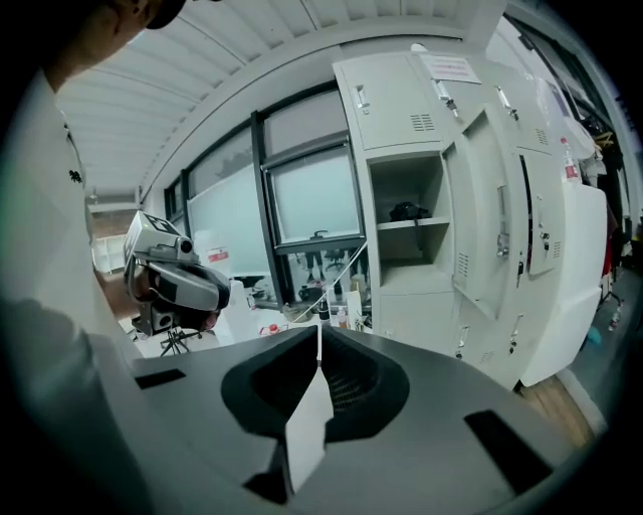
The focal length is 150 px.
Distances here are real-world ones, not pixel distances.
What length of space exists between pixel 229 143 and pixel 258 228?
1.217m

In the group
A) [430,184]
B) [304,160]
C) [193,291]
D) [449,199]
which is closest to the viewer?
[193,291]

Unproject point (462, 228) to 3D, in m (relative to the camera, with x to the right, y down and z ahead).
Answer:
(0.390, -0.075, 0.330)

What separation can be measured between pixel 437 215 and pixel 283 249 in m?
1.232

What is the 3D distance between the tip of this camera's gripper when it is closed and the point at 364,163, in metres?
0.490

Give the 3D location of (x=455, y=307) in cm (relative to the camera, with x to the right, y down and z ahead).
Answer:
(45.3, 17.5, 40.3)

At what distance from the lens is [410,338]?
18.73 inches

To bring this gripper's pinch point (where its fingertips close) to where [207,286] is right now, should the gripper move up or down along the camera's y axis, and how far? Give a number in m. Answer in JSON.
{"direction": "up", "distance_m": 0.023}

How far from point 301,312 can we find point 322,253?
22.67 inches

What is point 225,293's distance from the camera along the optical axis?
0.143 metres

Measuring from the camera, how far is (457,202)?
33.3 cm

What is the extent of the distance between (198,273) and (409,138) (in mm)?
615

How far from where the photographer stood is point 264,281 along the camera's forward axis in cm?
165.3

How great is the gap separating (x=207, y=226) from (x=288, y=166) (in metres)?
1.472

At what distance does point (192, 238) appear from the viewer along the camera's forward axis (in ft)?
6.616

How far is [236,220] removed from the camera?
158.5 centimetres

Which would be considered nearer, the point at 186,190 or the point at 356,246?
the point at 356,246

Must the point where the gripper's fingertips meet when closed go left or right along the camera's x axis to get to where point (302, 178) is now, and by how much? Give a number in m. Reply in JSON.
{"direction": "left", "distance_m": 0.167}

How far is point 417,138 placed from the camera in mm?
353

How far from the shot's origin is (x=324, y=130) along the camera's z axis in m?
1.097

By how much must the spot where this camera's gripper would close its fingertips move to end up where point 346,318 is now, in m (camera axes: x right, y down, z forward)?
(0.190, 0.432, 1.014)

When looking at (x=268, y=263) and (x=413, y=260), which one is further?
(x=268, y=263)

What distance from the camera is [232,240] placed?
1665mm

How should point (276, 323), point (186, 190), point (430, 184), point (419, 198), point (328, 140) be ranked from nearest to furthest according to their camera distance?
point (430, 184)
point (419, 198)
point (328, 140)
point (276, 323)
point (186, 190)

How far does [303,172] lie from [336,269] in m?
0.920

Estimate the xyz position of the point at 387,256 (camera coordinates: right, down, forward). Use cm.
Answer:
(38.0, 0.7, 84.9)
